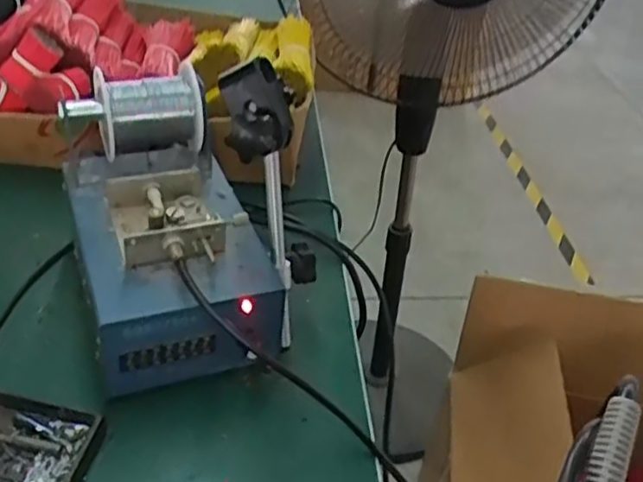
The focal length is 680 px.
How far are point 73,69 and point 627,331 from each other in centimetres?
85.2

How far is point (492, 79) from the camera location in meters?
0.917

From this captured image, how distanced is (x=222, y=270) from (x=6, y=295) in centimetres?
18.4

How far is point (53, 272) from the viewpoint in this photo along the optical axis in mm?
511

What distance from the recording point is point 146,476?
38.1 cm

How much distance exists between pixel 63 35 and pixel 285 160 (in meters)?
0.224

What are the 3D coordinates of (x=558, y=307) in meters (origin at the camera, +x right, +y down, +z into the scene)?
(0.356, 0.100, 1.024)

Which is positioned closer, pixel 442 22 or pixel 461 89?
pixel 442 22

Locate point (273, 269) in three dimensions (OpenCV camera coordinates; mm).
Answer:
(-31, 18, 447)

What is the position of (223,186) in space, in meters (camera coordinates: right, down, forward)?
(-0.072, -0.040, 0.502)

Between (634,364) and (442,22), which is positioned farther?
(634,364)

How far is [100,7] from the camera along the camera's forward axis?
0.675 metres

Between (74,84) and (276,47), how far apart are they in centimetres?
21.3

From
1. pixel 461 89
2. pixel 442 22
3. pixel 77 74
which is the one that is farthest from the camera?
pixel 461 89

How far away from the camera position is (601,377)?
3.620ft

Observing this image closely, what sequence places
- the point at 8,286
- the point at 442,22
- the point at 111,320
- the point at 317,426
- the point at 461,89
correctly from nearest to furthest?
1. the point at 111,320
2. the point at 317,426
3. the point at 8,286
4. the point at 442,22
5. the point at 461,89

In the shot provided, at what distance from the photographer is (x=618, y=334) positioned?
103.3 cm

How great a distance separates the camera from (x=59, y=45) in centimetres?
58.7

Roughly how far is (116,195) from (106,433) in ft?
0.511

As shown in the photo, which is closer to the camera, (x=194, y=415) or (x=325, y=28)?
(x=194, y=415)

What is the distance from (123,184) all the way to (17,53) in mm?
204

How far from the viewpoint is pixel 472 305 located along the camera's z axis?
108.6cm

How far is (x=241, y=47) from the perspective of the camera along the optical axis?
2.227ft
